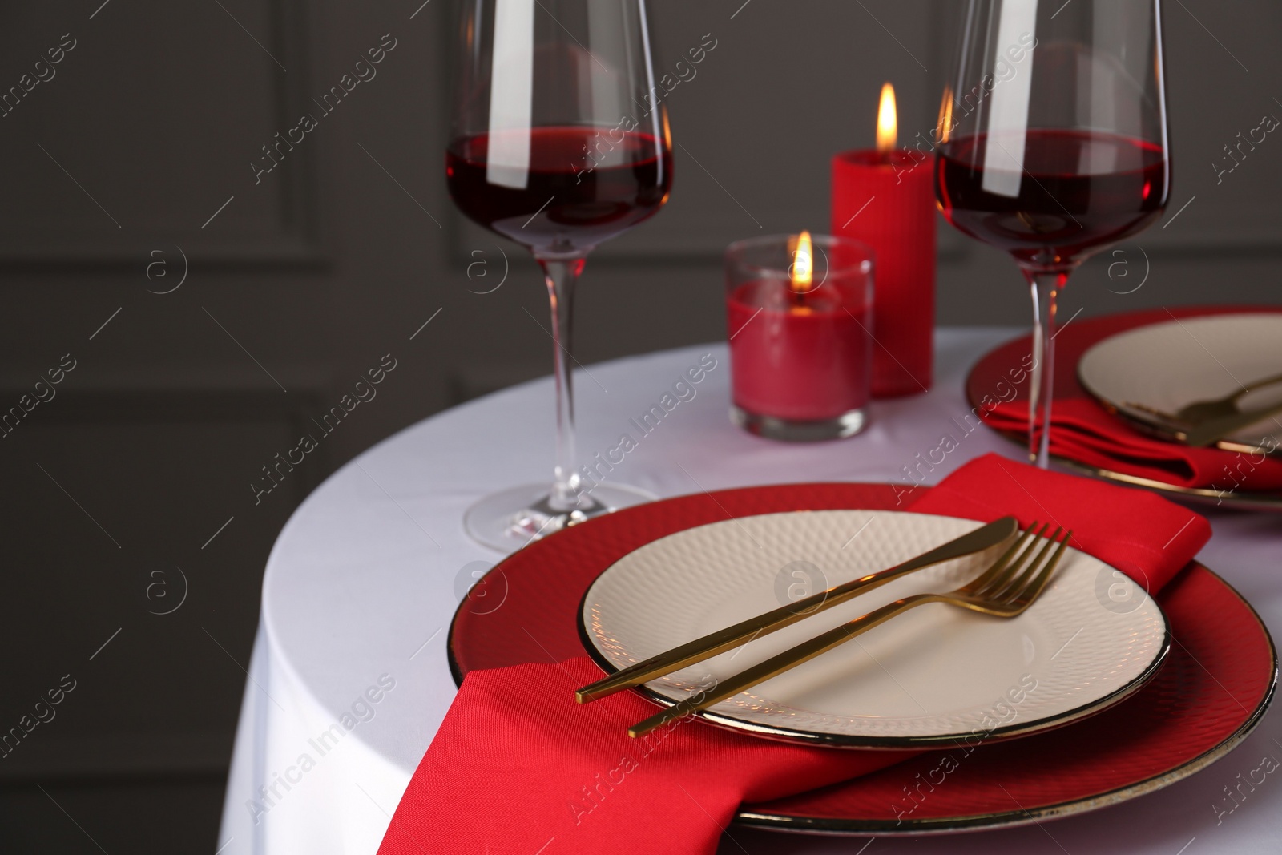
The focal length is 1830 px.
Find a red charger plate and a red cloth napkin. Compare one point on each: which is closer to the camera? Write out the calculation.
Red charger plate: at (949, 778), depth ≈ 57.3 cm
Red cloth napkin: at (1080, 510), depth ≈ 73.7 cm
Compare the depths: 57.3 < 73.7
Closer to the camera: red charger plate
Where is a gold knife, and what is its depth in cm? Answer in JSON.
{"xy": [794, 613], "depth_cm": 63.3}
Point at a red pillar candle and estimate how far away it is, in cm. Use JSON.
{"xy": [899, 250], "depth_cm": 100.3}
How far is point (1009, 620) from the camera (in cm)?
64.8
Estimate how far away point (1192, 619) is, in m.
0.667
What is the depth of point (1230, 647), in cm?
63.9
